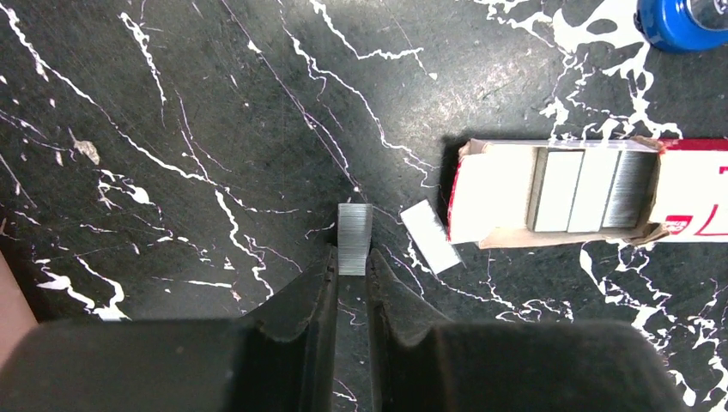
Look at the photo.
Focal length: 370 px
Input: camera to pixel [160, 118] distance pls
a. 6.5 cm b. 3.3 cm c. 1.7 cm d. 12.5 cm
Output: d
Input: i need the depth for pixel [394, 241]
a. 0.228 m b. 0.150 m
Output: b
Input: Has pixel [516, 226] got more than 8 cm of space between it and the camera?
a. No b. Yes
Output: b
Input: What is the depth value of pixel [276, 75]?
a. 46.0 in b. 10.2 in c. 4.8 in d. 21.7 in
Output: c
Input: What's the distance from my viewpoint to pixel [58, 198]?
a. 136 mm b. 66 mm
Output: a
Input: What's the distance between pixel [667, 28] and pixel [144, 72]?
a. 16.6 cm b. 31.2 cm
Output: a
